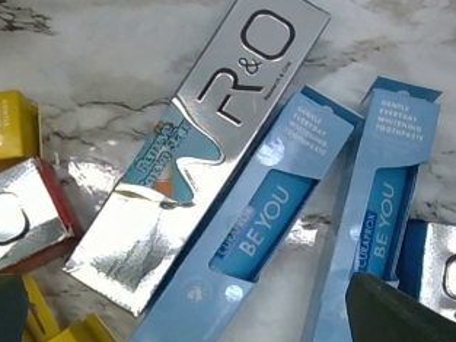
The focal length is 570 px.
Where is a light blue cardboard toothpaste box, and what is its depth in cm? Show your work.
Pixel: (207, 288)
Endpoints: (216, 213), (273, 251)
Apparent span = √((273 - 216)² + (251 - 213)²) = 69 px
Physical span ≈ 3.8 cm
Distance from the camera = focal length · physical span / apparent span = 570 · 3.8 / 69 = 31.4 cm
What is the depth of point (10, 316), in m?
0.138
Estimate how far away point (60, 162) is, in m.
0.331
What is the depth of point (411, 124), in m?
0.298
